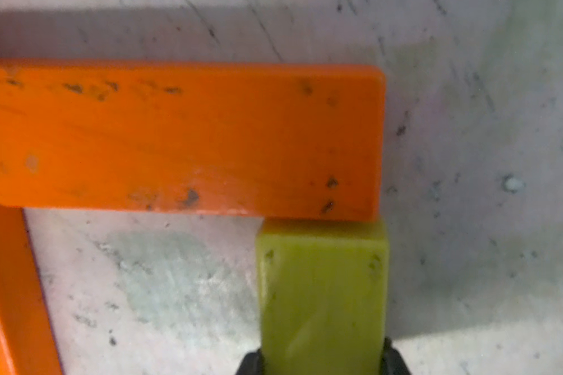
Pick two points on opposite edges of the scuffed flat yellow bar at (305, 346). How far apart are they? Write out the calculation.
Physical span ~ 2.7 cm
Edges: (261, 346), (383, 346)
Span in the image = 383 - 261 = 122 px
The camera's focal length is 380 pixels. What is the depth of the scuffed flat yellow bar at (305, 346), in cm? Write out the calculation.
Distance = focal length * physical span / span in the image = 380 * 2.7 / 122 = 8.4 cm
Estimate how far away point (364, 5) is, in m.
0.081
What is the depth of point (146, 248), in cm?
10.3
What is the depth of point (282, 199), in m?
0.080
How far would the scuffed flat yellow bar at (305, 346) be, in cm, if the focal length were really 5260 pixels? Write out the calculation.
Distance = focal length * physical span / span in the image = 5260 * 2.7 / 122 = 116.4 cm
